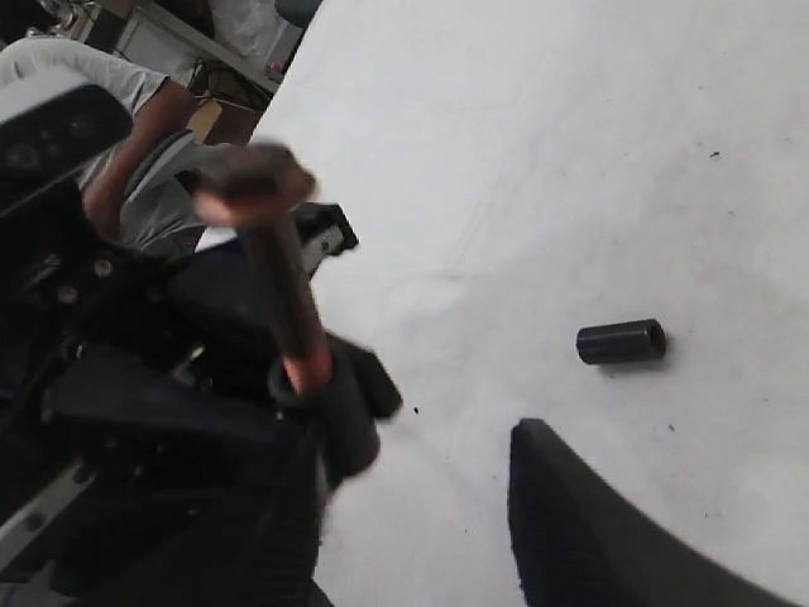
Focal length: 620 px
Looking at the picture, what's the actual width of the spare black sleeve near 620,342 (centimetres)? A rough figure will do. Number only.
2

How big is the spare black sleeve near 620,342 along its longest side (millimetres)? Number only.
38

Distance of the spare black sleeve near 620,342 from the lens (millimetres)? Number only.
266

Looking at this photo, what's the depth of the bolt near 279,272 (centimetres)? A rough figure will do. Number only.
12

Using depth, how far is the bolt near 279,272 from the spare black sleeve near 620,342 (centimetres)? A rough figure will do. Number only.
19

